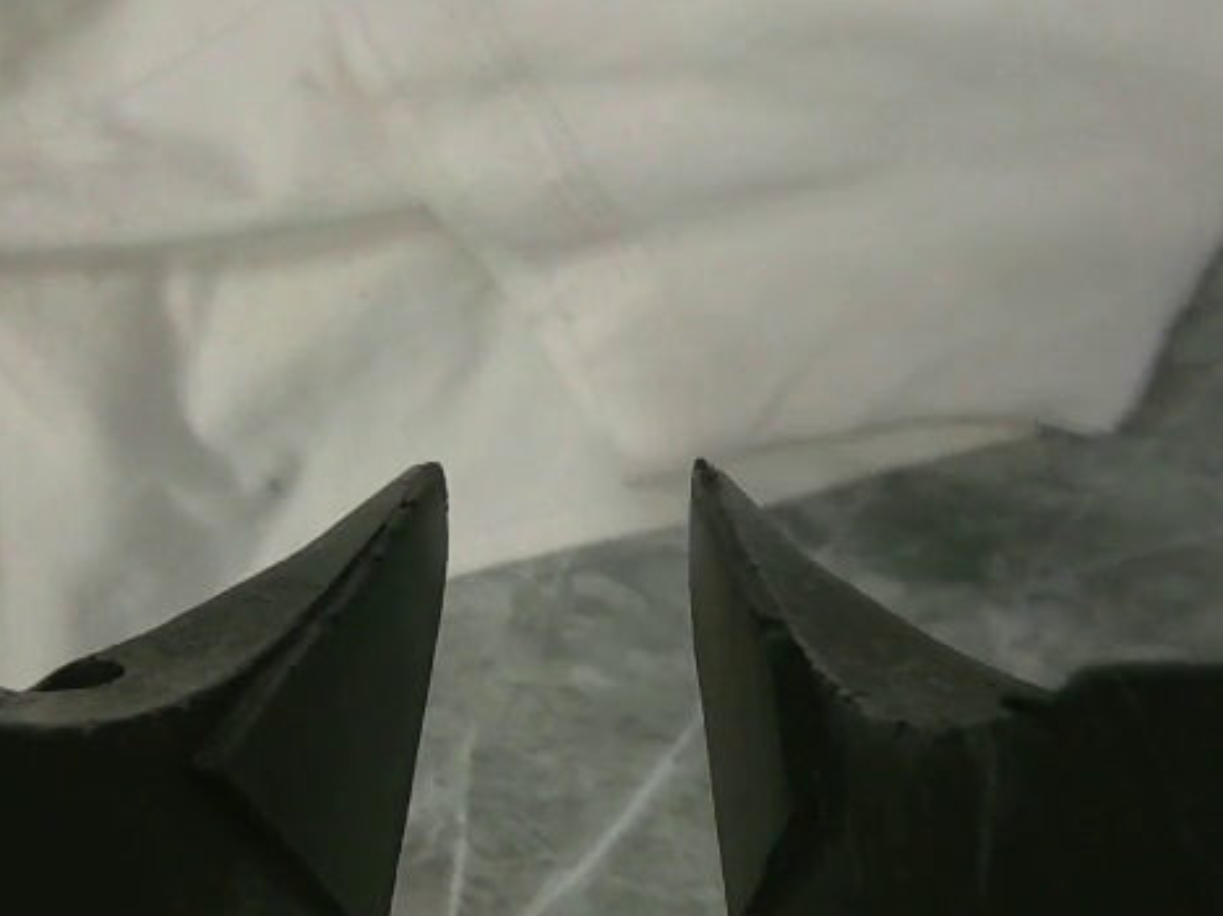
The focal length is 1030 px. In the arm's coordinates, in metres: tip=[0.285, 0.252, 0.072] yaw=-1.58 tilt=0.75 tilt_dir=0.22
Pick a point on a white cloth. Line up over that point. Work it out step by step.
White cloth: pixel (256, 126)
Going straight down, the gripper lands at: (639, 415)
Offset right in the image ≈ -0.062 m
Offset up in the image ≈ 0.055 m
Image right, in the arm's axes = (cos(yaw), sin(yaw)) = (cos(-1.58), sin(-1.58)) = (-0.009, -1.000)
Image up, in the arm's axes = (-sin(yaw), cos(yaw)) = (1.000, -0.009)
Move = offset right · image right + offset up · image up = -0.062 · (-0.009, -1.000) + 0.055 · (1.000, -0.009) = (0.056, 0.062) m
Goal = tip + move = (0.285, 0.252) + (0.056, 0.062) = (0.341, 0.314) m
Distance to move = √(0.056² + 0.062²) = 0.084 m
Lined up before moving (within 0.02 m)? 0.084 ≥ 0.02, so no
